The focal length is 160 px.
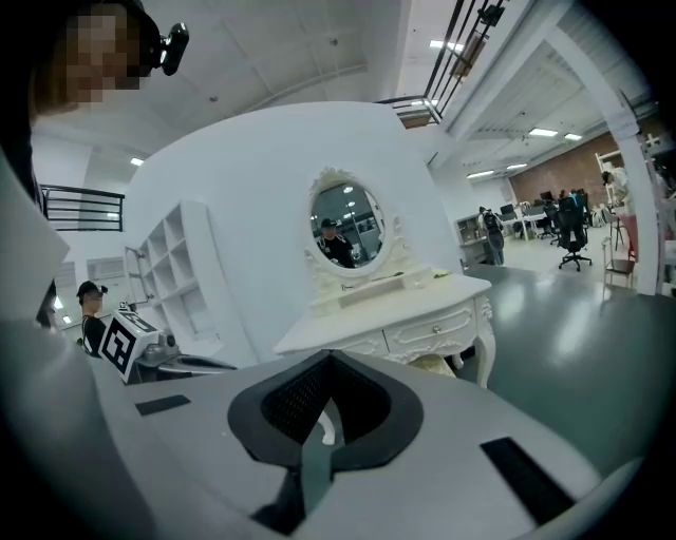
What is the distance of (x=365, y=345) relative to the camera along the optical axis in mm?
593

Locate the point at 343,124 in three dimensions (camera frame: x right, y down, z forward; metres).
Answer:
(0.043, -0.994, 0.871)

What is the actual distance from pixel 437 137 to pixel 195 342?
4422 mm

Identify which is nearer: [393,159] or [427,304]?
[427,304]

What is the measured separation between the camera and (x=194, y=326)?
117.5 centimetres

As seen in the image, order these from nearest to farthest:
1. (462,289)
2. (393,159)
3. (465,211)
(462,289)
(393,159)
(465,211)

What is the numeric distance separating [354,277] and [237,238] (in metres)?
0.88

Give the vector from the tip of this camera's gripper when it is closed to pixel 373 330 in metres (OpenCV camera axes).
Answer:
(0.145, 0.183, 0.477)

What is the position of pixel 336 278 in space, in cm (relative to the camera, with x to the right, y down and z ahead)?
(-0.7, 5.8, 95.3)

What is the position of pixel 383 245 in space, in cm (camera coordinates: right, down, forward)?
(27.0, -14.2, 90.4)

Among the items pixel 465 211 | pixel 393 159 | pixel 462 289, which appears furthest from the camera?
pixel 465 211

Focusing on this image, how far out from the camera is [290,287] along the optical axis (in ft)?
3.34

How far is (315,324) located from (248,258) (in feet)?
2.19

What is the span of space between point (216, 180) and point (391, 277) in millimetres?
1506

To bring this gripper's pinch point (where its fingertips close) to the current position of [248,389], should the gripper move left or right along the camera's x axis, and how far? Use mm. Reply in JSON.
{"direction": "left", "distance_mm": 33}

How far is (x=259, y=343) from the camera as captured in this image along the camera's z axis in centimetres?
109.3

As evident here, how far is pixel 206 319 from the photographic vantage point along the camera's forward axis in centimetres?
114.8

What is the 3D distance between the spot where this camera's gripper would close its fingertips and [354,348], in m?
0.56

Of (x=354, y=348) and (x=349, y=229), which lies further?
(x=349, y=229)

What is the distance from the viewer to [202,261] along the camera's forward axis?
92.1 cm

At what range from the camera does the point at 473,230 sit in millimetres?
3014

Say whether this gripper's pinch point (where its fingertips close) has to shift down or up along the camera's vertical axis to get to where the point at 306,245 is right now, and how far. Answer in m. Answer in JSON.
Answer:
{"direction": "up", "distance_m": 0.202}

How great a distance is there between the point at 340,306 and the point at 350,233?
439 mm

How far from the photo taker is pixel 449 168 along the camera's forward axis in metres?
2.95

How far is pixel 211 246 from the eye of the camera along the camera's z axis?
1034 millimetres

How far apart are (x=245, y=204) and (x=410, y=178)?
1.12 metres

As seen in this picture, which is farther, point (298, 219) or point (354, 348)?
point (298, 219)
